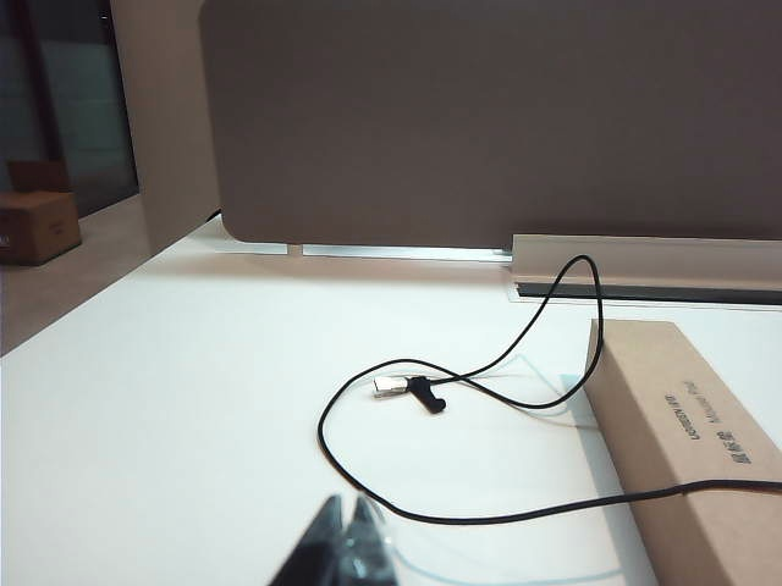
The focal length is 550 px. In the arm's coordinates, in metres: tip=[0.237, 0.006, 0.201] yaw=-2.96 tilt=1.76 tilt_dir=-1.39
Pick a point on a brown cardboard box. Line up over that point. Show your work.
Brown cardboard box: at (684, 429)
Where the gripper would land: below the picture
Offset right in the picture: about 0.171 m
Offset up in the picture: about 0.205 m
Picture right, in the arm's axes = (cos(yaw), sin(yaw)) = (cos(-2.96), sin(-2.96)) = (-0.984, -0.181)
Picture up, in the arm's axes = (-sin(yaw), cos(yaw)) = (0.181, -0.984)
Move = offset right * picture right + offset up * picture up = 0.171 * (-0.984, -0.181) + 0.205 * (0.181, -0.984) = (-0.131, -0.233) m
Goal = tip + move = (0.237, 0.006) + (-0.131, -0.233) = (0.106, -0.227) m
Distance to move = sqrt((-0.131)^2 + (-0.233)^2) = 0.267 m
Lined up to begin with (within 0.02 m)? 0.267 >= 0.02, so no
